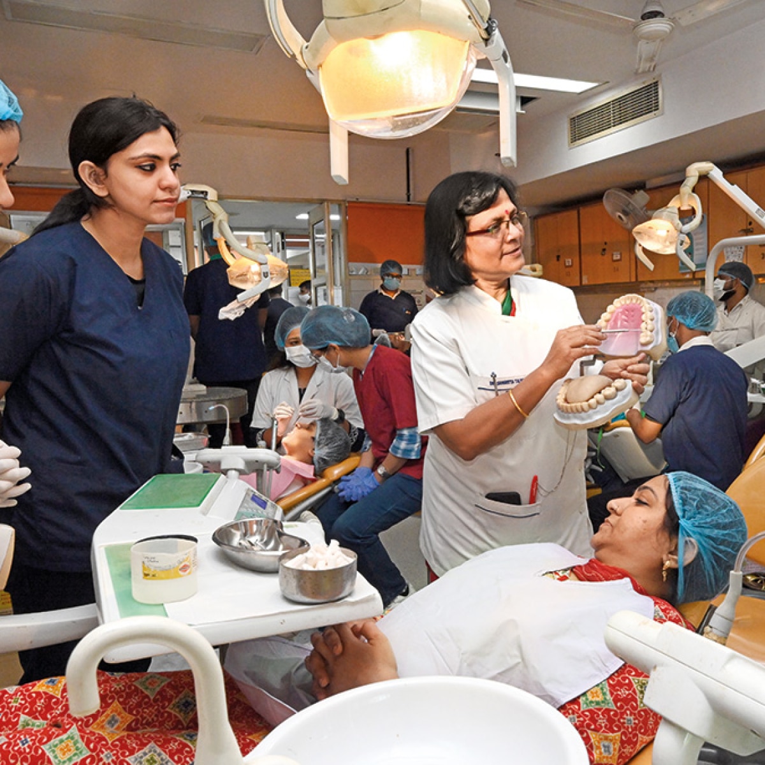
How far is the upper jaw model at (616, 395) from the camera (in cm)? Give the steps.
Opposite edges: (648, 299), (574, 429)
Actual size: about 35.8 cm
Size in the image = sqrt((648 - 574)^2 + (429 - 299)^2) = 150 px
Focal length: about 670 px
Depth = focal length * actual size / size in the image = 670 * 35.8 / 150 = 159.9 cm
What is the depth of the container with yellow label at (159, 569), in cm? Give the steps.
Opposite edges: (164, 535), (164, 604)
Actual size: about 8.6 cm
Size in the image = 604 - 535 = 69 px
Depth = focal length * actual size / size in the image = 670 * 8.6 / 69 = 83.5 cm
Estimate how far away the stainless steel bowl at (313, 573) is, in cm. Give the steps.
Opposite edges: (278, 573), (357, 573)
Actual size: about 9.8 cm
Size in the image = 357 - 278 = 79 px
Depth = focal length * actual size / size in the image = 670 * 9.8 / 79 = 83.1 cm
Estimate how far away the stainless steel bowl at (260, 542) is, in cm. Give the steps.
Opposite edges: (215, 544), (309, 544)
Actual size: about 13.9 cm
Size in the image = 309 - 215 = 94 px
Depth = focal length * actual size / size in the image = 670 * 13.9 / 94 = 99.1 cm
